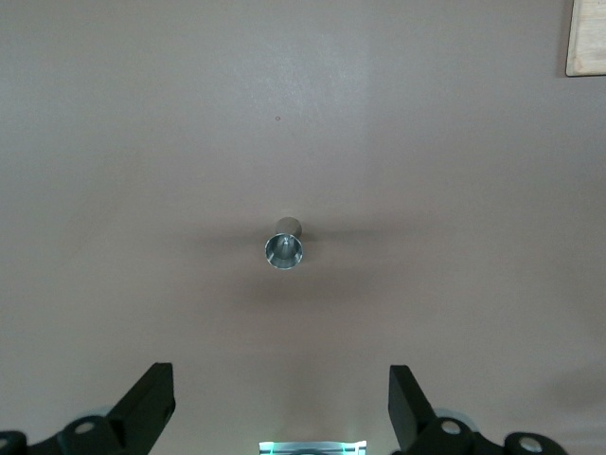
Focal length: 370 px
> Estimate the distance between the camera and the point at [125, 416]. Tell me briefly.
The camera is 4.6 inches from the point at [125, 416].
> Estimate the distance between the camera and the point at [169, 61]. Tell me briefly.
The camera is 20.2 inches from the point at [169, 61].
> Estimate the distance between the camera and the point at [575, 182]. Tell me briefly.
The camera is 21.8 inches from the point at [575, 182].
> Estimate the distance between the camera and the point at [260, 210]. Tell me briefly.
The camera is 22.3 inches from the point at [260, 210].
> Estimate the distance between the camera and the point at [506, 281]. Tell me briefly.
The camera is 23.4 inches from the point at [506, 281].
